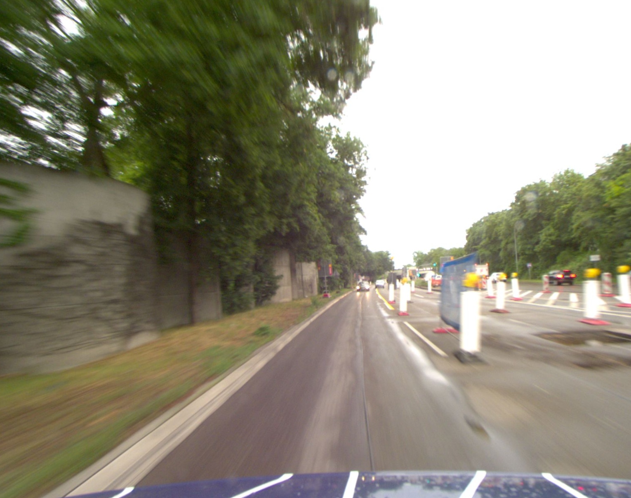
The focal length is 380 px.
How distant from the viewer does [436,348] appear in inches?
330

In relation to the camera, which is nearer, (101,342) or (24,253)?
(24,253)

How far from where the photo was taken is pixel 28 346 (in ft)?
27.0

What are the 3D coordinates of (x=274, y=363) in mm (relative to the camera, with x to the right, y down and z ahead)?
(-839, 2421, 7848)

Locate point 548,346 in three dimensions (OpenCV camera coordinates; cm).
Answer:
(585, 243, 864)

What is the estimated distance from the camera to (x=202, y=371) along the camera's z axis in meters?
6.49

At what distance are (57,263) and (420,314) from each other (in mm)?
12945

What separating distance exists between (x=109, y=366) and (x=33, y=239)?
120 inches

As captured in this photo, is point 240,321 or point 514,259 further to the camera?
point 514,259

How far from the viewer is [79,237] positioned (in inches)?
358

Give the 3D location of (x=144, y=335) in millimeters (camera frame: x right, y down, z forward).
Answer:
(-4455, 2332, 10291)

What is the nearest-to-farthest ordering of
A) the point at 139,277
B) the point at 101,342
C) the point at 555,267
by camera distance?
the point at 101,342 < the point at 139,277 < the point at 555,267

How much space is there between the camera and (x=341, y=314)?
17994 millimetres

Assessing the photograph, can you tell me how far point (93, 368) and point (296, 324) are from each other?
6.42 m

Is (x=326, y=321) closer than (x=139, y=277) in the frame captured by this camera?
No

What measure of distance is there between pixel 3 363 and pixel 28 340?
0.57 m

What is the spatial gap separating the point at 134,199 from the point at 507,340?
34.3 feet

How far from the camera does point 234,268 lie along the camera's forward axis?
51.8 feet

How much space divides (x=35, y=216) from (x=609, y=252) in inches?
1849

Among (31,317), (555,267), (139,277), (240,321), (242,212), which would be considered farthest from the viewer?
(555,267)

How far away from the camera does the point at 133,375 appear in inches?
276

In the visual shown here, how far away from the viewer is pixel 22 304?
829 centimetres

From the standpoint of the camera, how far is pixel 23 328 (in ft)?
27.0
